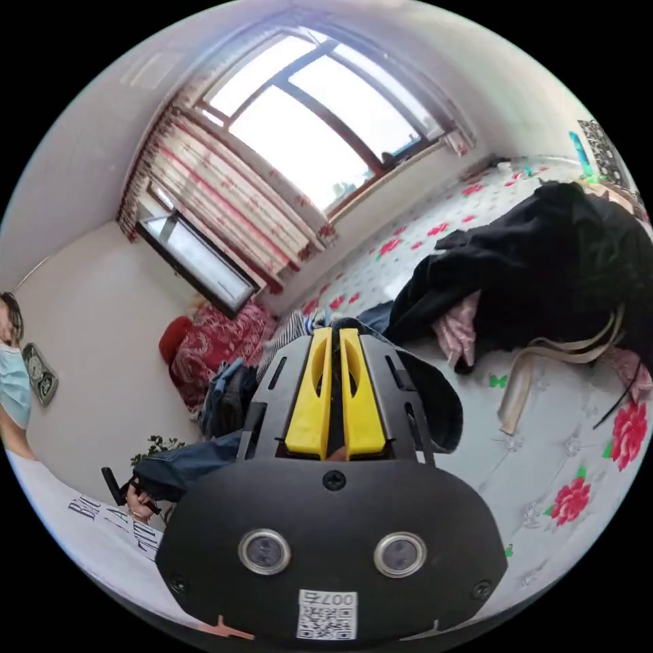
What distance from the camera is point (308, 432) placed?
0.064 m

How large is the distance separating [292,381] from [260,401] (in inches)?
0.66

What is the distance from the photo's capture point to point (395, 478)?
0.141ft

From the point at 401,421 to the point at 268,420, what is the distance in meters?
0.051

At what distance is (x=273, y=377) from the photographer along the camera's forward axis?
0.085 meters

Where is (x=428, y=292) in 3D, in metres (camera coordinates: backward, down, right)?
(-0.436, -0.100, 0.254)

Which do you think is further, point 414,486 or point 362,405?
point 362,405

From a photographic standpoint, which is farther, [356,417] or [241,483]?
[356,417]

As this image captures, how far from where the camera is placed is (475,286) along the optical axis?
0.317m

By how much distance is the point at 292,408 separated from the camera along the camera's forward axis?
0.071m

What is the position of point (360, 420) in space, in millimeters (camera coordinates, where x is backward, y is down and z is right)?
(-67, 33, 12)

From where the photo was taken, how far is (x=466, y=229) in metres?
0.642

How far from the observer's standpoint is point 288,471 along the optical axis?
46 mm

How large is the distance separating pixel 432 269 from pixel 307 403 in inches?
17.43

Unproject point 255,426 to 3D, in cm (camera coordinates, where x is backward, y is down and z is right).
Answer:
(-6.6, 3.6, -2.8)

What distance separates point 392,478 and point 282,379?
59 millimetres

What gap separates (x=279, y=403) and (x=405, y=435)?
0.164ft

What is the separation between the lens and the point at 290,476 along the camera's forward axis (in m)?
0.045

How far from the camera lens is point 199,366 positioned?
1200 millimetres

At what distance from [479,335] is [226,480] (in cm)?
46.6

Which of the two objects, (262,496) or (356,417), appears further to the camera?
(356,417)
